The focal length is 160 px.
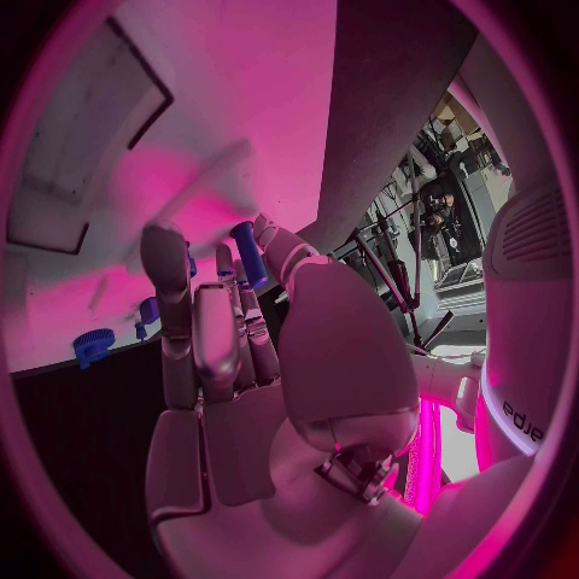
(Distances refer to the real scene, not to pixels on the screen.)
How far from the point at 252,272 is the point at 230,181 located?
55 millimetres

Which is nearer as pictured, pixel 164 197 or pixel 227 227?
pixel 164 197

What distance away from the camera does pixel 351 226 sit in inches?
15.76

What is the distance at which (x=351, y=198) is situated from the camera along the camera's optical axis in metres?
0.227

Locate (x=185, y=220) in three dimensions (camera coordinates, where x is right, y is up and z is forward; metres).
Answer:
(-0.062, 0.034, 0.087)

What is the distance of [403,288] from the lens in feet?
1.879

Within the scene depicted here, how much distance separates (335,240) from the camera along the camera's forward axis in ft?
1.499

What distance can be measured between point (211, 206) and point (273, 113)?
58 mm

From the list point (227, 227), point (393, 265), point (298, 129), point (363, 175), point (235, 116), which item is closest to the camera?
point (235, 116)

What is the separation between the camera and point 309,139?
89 mm

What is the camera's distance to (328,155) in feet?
0.371

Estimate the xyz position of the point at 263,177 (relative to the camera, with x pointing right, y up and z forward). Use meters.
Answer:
(-0.015, 0.060, 0.100)

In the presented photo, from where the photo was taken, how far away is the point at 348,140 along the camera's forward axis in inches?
4.16

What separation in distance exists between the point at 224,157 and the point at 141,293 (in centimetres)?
13.2

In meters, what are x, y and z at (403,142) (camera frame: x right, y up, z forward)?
(0.142, 0.141, 0.133)

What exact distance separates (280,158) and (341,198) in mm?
149

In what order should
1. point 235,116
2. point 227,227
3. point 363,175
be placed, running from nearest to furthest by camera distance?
point 235,116, point 227,227, point 363,175

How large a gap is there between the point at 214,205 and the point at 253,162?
33 mm

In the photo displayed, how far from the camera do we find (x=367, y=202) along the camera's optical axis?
27.5 cm

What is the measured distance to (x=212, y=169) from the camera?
72mm

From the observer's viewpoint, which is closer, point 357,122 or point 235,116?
point 235,116

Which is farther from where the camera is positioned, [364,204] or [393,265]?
[393,265]

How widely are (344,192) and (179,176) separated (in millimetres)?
195
